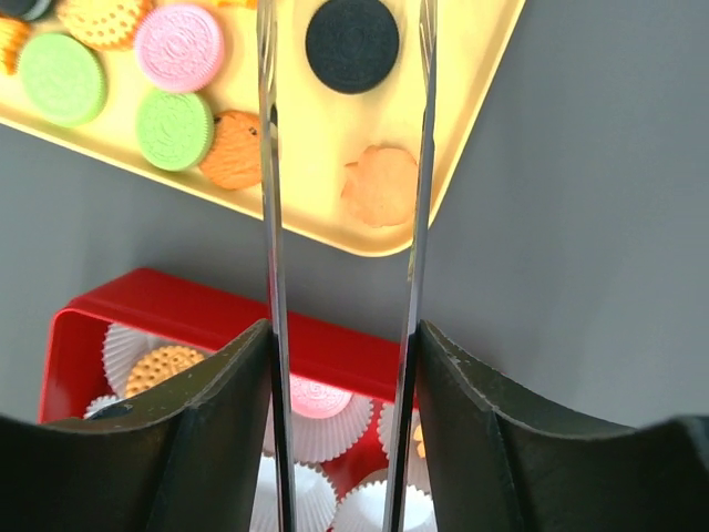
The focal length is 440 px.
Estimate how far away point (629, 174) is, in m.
0.232
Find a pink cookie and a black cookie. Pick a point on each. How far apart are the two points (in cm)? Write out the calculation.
Pink cookie: at (178, 47), depth ≈ 21.3 cm
Black cookie: at (352, 33), depth ≈ 20.4 cm
Offset across the image ≈ 8.6 cm
Depth offset = 21.3 − 20.4 = 0.9 cm
Total distance = √(offset across the image² + depth offset²) = √(8.6² + 0.9²) = 8.6 cm
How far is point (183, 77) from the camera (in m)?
0.213
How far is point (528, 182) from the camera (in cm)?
23.5
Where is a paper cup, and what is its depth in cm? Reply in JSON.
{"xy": [316, 499], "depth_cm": 26.1}
